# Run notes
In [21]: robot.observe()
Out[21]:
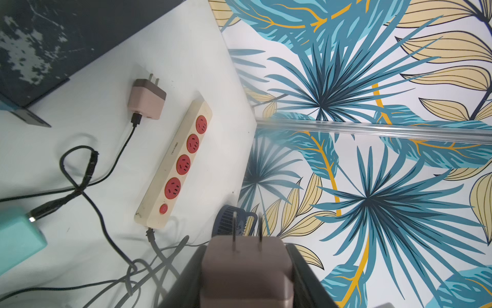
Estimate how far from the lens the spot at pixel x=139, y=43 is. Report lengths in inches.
10.1 inches.
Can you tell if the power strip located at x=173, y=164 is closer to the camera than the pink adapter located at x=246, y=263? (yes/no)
No.
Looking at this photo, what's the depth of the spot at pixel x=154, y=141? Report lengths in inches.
11.8 inches.
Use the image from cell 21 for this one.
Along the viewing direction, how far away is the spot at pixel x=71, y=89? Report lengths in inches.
7.6 inches.
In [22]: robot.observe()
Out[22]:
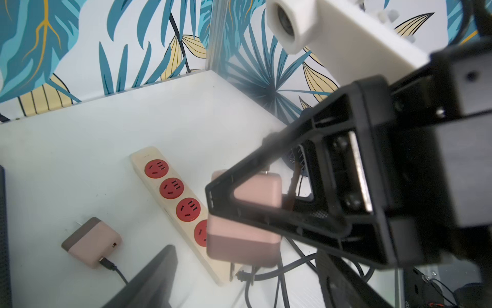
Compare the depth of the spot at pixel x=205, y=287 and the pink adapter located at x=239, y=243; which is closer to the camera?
The pink adapter located at x=239, y=243.
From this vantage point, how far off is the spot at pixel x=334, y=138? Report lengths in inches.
2.7 inches.
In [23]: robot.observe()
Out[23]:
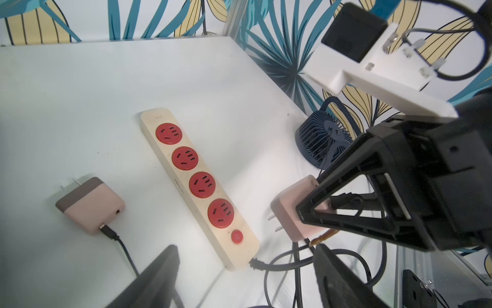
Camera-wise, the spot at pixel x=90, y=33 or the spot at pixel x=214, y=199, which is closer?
The spot at pixel x=214, y=199.
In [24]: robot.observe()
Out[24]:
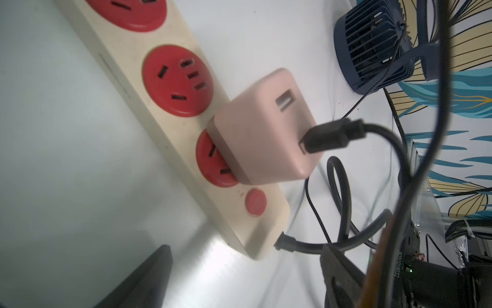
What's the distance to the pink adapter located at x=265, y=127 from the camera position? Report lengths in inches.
2.6 inches.
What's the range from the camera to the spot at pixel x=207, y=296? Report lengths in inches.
4.6 inches.
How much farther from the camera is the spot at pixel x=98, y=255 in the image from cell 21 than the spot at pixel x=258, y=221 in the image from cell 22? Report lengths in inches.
6.1 inches.
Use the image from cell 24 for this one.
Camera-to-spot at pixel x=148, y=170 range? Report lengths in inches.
4.2 inches.
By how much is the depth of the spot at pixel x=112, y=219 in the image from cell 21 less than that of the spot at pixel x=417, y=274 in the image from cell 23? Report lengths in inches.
4.8 inches.
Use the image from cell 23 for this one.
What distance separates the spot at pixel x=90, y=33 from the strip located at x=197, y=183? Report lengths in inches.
14.5 inches.
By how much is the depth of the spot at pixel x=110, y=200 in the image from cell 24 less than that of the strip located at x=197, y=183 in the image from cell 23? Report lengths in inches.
5.7 inches.
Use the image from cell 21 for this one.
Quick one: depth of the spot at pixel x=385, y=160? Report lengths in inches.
25.0 inches.
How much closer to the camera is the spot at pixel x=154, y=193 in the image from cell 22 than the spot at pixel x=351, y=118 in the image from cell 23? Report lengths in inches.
6.5 inches.
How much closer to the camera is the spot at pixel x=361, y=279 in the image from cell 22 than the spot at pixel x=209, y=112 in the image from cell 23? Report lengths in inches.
11.5 inches.
